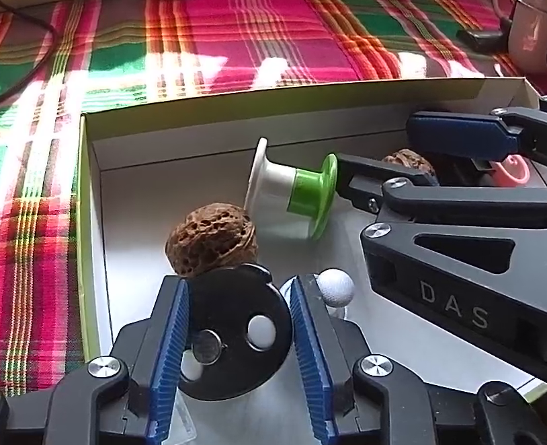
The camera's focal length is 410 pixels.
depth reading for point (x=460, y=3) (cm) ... 34.4
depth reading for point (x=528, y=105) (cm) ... 20.5
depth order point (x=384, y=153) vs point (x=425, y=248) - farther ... point (x=384, y=153)
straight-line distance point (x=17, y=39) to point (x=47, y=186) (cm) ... 15.1
